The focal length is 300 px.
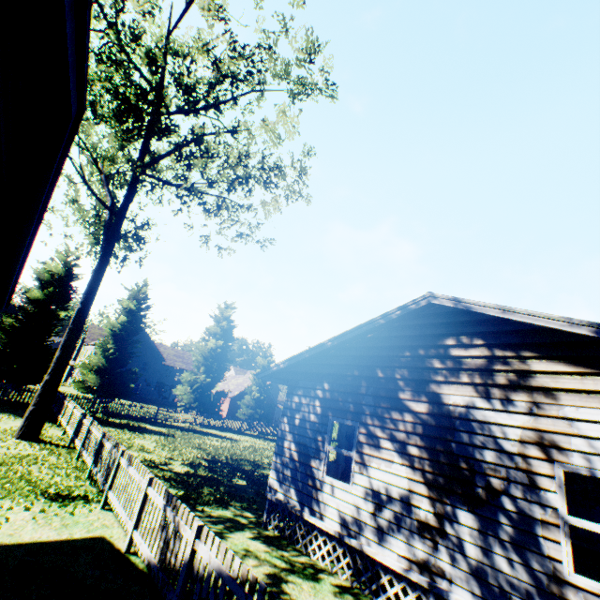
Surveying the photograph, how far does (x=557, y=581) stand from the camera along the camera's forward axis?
454 centimetres

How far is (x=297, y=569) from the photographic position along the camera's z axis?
6836mm

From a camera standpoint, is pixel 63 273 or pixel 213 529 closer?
pixel 213 529

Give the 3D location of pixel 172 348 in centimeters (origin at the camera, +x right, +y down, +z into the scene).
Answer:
(-2879, 1094, 6800)

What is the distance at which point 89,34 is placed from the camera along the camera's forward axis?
2570 mm

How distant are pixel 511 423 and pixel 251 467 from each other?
559 inches

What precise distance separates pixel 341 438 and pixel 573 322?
878cm

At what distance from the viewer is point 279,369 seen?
10.3m

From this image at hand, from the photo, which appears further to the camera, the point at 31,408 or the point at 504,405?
the point at 31,408

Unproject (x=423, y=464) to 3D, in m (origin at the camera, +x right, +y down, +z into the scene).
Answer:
(2.65, 3.54, 6.45)

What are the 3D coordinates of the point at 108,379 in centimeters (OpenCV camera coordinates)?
(-1724, 713, 2698)

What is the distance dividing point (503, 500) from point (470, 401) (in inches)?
67.4

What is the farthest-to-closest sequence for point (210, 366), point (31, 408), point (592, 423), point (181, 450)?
point (210, 366) > point (181, 450) > point (31, 408) > point (592, 423)

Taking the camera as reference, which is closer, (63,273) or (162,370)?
(63,273)

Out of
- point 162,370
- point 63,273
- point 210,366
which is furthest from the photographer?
point 162,370

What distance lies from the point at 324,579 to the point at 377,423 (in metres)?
3.53

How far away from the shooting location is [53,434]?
48.5 feet

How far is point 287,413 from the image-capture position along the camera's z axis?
989cm

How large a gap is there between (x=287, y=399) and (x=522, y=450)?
6.53 meters

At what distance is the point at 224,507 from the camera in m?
9.84

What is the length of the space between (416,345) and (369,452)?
9.47 feet

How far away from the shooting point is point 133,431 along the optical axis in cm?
2000

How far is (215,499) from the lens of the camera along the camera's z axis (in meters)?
10.3
